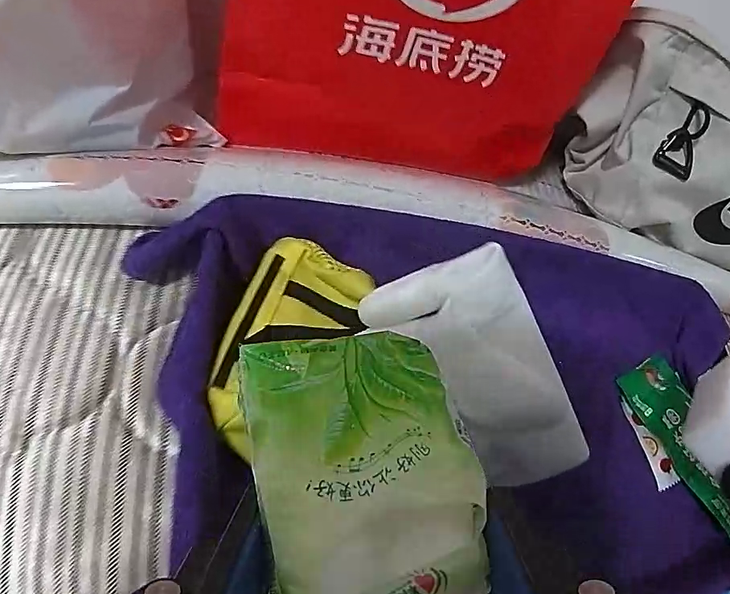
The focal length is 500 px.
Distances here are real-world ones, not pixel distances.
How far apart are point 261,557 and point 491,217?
22.3 cm

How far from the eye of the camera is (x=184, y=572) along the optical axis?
75mm

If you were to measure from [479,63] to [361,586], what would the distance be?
279mm

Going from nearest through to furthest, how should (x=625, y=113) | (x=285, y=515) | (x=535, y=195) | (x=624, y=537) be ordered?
1. (x=285, y=515)
2. (x=624, y=537)
3. (x=625, y=113)
4. (x=535, y=195)

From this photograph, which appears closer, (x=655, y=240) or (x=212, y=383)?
(x=212, y=383)

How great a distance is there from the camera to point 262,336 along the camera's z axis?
194 millimetres

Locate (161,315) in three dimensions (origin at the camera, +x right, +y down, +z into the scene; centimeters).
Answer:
(-9.7, 0.6, 22.1)

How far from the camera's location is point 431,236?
0.833 ft

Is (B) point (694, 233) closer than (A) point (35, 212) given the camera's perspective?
No

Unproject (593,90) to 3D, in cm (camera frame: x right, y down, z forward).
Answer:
(16.7, -16.0, 31.9)

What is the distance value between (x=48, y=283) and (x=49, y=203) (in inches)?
1.65

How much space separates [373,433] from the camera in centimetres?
10.9

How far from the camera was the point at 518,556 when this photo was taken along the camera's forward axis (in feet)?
0.26

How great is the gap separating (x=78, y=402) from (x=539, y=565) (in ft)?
0.63

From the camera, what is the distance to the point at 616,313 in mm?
291

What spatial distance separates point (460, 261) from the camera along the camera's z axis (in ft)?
0.59

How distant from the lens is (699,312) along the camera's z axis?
29.5cm

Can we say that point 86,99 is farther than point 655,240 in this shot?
No

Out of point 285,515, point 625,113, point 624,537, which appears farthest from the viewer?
point 625,113

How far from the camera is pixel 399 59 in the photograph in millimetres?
267

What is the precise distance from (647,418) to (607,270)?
9.5 cm

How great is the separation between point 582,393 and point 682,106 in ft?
0.77

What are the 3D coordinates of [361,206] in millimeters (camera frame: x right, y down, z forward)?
(-2, -45, 245)
